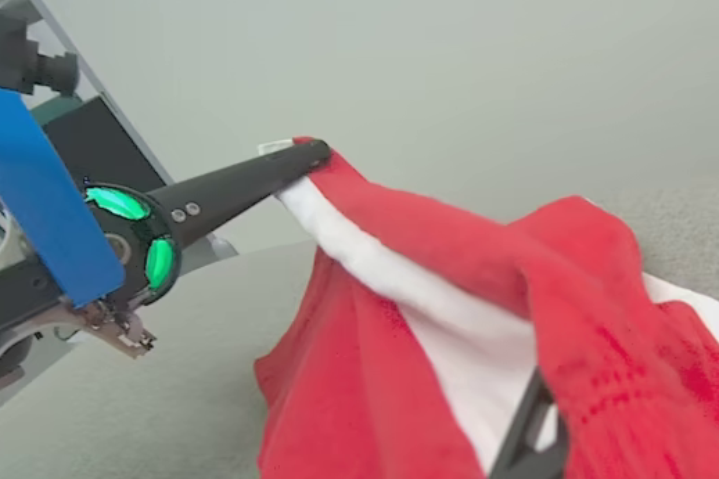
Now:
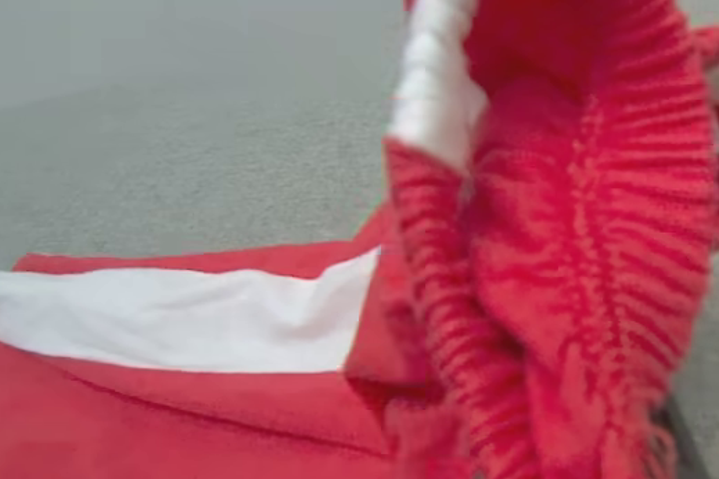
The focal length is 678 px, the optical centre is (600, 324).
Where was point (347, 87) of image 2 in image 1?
[682, 230]
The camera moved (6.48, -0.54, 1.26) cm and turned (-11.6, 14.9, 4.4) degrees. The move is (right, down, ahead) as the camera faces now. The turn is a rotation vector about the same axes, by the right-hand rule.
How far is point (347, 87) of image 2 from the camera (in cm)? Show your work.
In image 1: (682, 230)
Lens distortion: small
Corrected for the turn = (682, 230) rotated by (11.6, -14.9, -4.4) degrees = (490, 83)
Parallax in x = 490 − 347 = 143 px
Pixels from centre = 490 − 600 = -110 px
Depth = (focal length × move right − pixels from centre × move ahead) ÷ parallax = (678 × 6.48 − (-110) × 1.26) ÷ 143 = (4393.44 − (-138.6)) ÷ 143 = 4532.04 ÷ 143 = 31.7 cm
